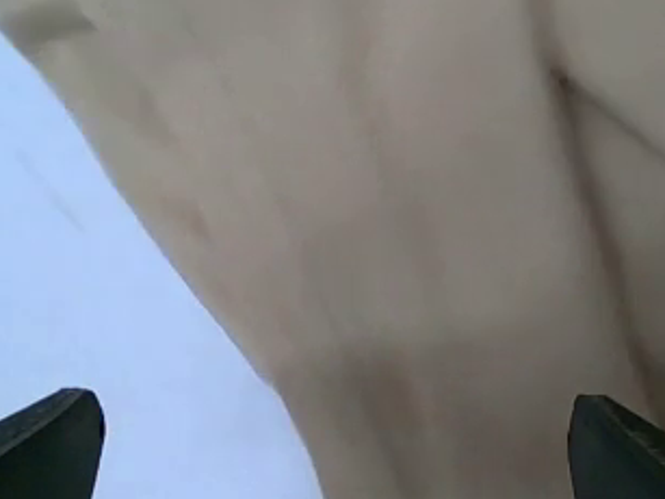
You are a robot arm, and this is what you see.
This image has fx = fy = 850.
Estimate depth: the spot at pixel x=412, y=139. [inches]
8.1 in
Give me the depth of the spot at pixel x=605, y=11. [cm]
17.9 cm
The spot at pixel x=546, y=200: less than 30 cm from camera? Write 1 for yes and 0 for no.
1
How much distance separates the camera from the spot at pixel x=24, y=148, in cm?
26.0 cm
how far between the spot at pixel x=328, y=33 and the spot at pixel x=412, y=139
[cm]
3.2 cm
